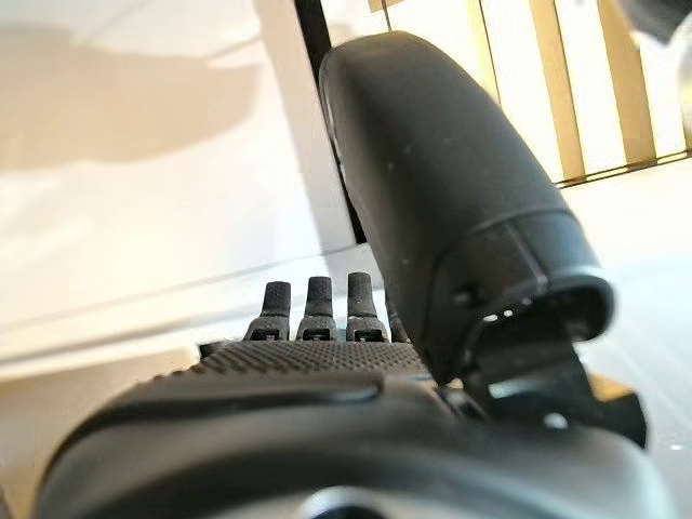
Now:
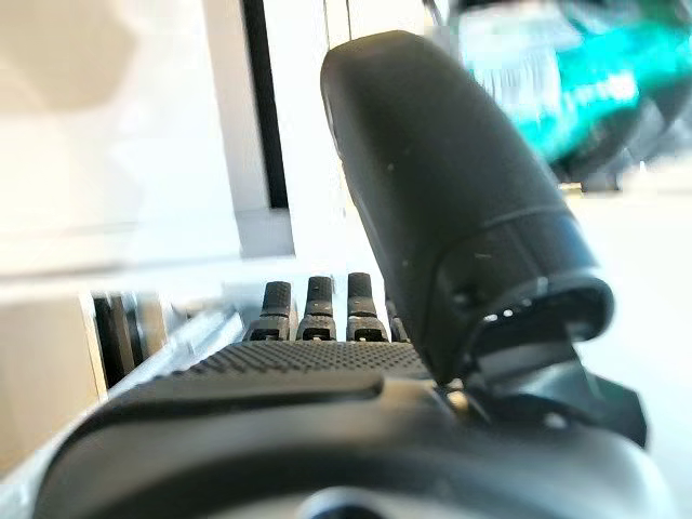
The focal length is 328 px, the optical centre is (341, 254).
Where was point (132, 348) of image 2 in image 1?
hidden
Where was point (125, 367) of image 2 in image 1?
hidden
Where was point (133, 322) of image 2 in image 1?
hidden
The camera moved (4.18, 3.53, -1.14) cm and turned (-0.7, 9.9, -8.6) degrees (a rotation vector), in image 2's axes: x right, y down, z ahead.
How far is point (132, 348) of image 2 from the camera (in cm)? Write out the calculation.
Same point in image 1: hidden, so can't triangulate
Estimated depth ≈ 41.7 cm
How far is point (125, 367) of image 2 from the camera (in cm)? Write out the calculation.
Same point in image 1: hidden, so can't triangulate
Estimated depth ≈ 41.7 cm
